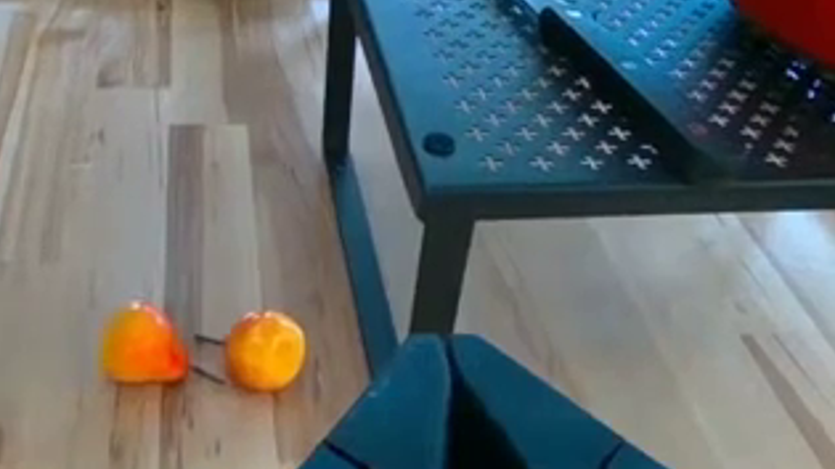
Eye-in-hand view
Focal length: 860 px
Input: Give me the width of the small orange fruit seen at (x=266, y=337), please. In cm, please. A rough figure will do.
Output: 3 cm
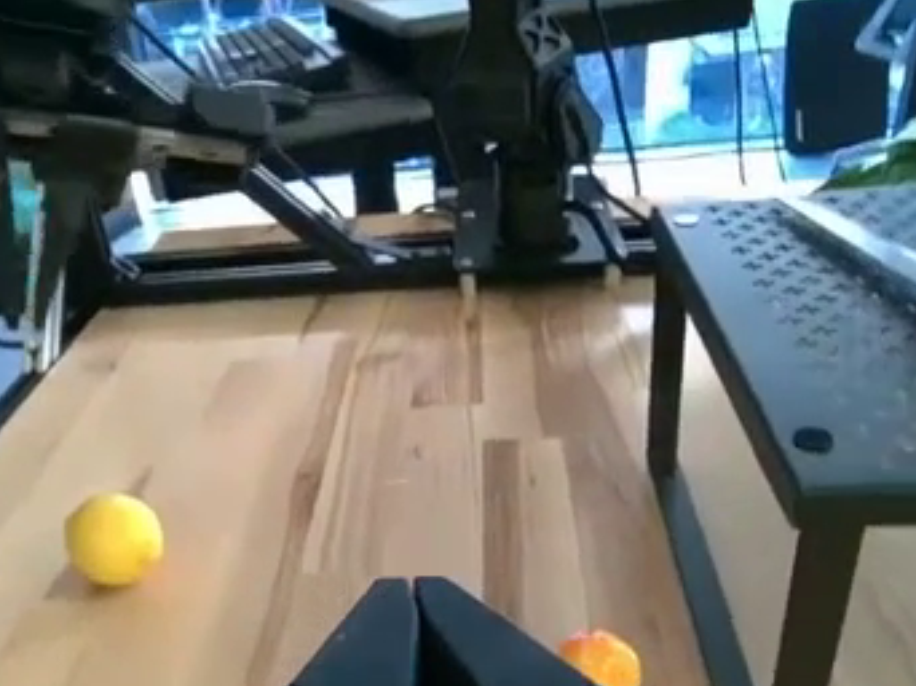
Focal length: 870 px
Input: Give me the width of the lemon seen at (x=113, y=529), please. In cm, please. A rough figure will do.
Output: 5 cm
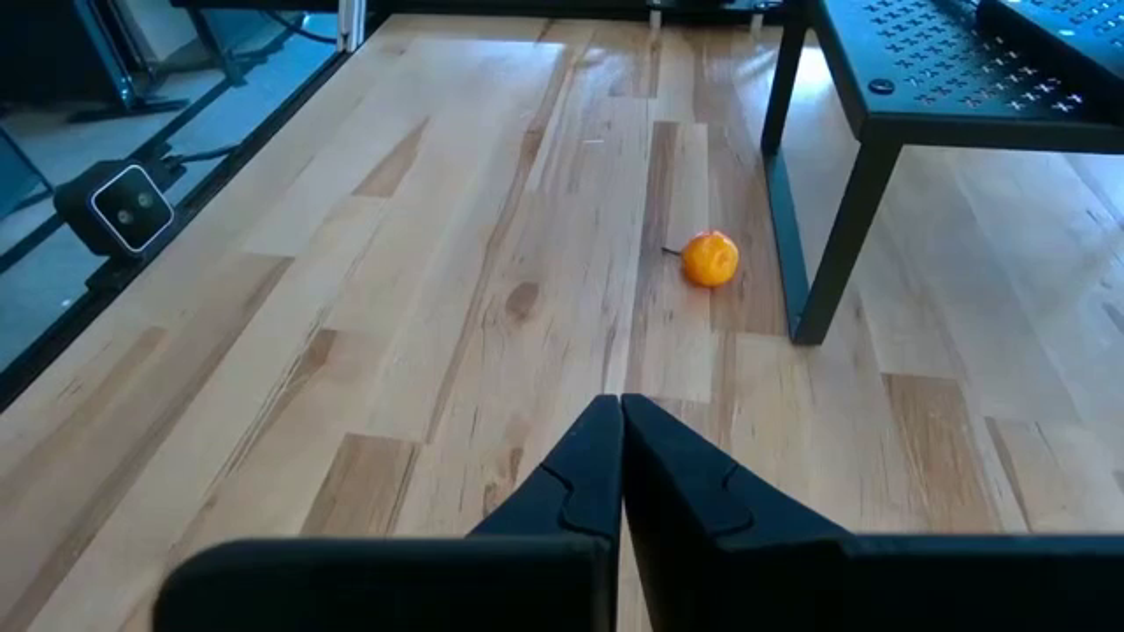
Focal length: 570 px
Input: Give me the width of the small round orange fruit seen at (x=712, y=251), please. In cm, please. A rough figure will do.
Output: 3 cm
